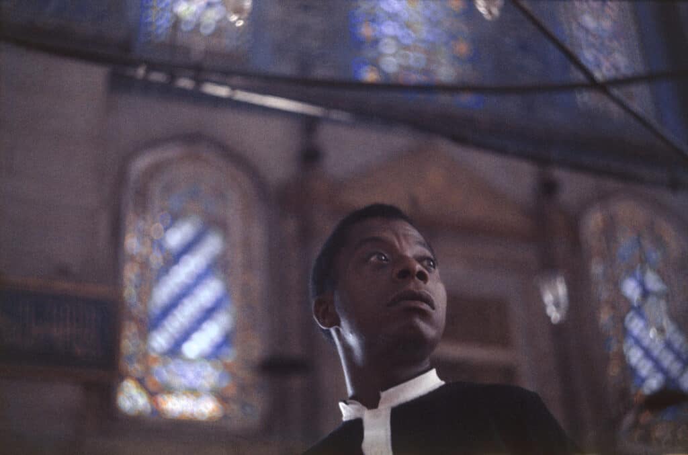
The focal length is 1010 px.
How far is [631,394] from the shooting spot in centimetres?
880

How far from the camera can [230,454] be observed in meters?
7.20

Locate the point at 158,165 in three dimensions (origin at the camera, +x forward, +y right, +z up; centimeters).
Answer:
(826, -151, 51)

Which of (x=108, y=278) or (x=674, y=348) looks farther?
(x=674, y=348)

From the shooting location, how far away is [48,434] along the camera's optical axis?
6082 mm

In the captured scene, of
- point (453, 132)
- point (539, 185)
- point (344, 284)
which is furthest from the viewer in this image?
point (539, 185)

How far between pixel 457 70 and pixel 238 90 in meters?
3.49

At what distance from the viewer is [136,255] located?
7816 millimetres

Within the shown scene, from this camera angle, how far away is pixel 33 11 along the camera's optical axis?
287 centimetres

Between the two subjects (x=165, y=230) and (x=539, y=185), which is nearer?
(x=165, y=230)

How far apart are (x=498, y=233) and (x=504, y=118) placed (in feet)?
3.43

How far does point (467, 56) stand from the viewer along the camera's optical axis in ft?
19.7

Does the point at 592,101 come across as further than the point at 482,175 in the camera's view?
No

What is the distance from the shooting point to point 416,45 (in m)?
8.23

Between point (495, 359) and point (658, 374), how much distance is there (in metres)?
1.75

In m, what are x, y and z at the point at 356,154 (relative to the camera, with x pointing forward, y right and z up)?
(8.98, 0.11, 0.65)

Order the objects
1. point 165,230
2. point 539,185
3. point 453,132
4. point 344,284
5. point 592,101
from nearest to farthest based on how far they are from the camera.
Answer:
1. point 344,284
2. point 453,132
3. point 592,101
4. point 165,230
5. point 539,185

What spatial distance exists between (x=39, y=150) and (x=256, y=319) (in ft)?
7.10

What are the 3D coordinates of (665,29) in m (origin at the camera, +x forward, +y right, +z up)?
(3.67, 1.17, 0.72)

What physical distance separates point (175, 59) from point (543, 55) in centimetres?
135

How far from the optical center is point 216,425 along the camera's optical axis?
7496 mm

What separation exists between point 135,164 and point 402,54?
7.79ft

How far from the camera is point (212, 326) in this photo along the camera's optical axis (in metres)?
7.89
